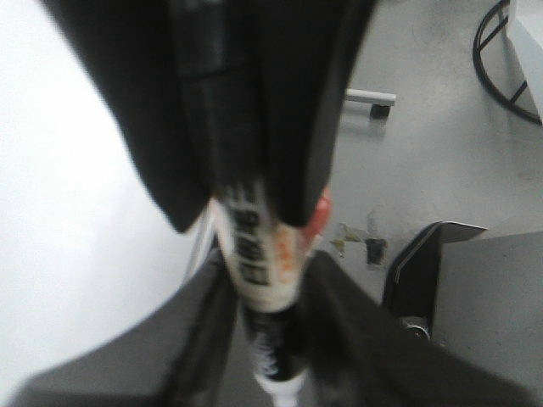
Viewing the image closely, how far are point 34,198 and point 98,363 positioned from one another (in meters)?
0.282

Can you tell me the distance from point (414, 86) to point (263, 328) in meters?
1.361

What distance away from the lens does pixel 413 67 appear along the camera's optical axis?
1.367 m

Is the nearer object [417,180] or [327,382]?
[327,382]

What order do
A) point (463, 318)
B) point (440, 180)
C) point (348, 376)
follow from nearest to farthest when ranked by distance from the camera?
point (348, 376)
point (463, 318)
point (440, 180)

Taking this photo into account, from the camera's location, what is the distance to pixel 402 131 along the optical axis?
1.270 m

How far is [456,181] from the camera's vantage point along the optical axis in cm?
117.9

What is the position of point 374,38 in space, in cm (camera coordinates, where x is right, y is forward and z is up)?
(35.4, 144.5, 50.5)

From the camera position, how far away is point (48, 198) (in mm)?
315

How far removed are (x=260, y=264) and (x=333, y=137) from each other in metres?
0.035

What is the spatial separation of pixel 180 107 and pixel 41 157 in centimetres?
29.7

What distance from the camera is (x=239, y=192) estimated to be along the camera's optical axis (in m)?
0.071

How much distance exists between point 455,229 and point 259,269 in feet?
3.063

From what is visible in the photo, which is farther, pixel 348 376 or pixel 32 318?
pixel 32 318

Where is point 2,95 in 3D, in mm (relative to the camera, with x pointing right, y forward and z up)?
(-189, 294, 63)

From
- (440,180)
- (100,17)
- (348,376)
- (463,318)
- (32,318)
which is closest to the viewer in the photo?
(100,17)

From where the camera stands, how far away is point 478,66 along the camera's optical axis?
131.7 centimetres

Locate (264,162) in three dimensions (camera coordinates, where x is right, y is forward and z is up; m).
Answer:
(-0.001, 0.067, 0.004)

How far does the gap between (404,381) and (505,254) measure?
2.066 feet

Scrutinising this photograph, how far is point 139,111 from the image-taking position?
2.35 inches

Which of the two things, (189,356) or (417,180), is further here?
(417,180)

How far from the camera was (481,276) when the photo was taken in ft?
2.157

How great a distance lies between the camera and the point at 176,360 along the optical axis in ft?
0.223
